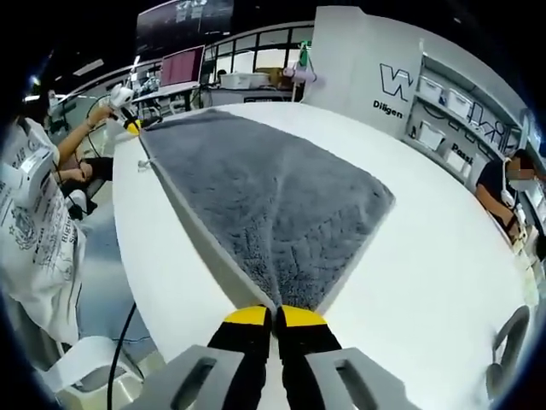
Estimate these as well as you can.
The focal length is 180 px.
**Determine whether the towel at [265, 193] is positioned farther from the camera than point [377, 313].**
yes

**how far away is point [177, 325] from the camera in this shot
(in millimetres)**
110 millimetres

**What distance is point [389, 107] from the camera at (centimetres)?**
177.8 centimetres

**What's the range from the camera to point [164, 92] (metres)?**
0.547 metres

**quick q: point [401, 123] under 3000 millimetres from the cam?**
yes

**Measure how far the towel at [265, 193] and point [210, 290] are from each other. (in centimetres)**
12.6 centimetres

